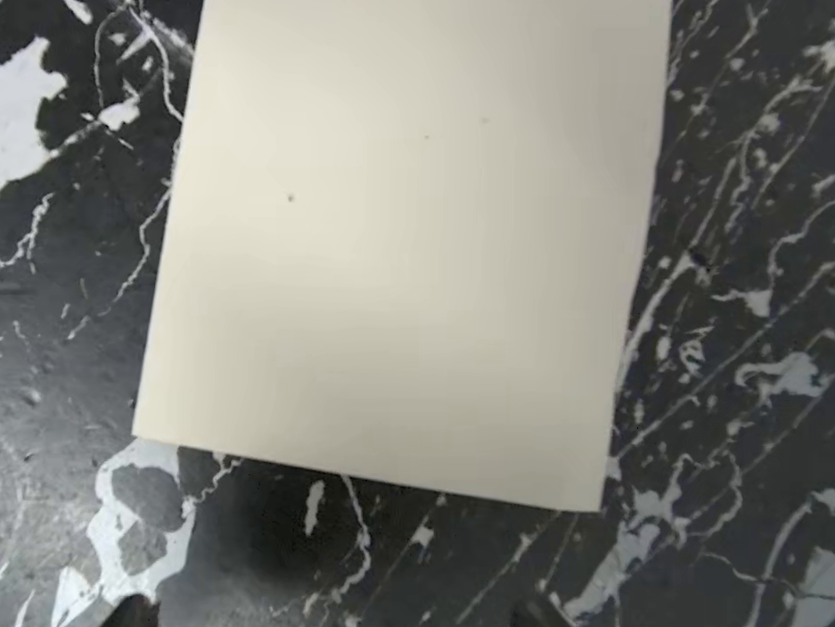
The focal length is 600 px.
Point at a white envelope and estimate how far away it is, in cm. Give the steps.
Pixel: (405, 224)
Endpoints: (190, 87), (654, 165)
Size in the image = √((654 − 190)² + (165 − 87)²) = 471 px
True size ≈ 10.8 cm
Distance from the camera = focal length × true size / size in the image = 600 × 10.8 / 471 = 13.8 cm
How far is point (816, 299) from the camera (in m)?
0.144
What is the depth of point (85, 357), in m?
0.128
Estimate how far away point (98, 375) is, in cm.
12.8
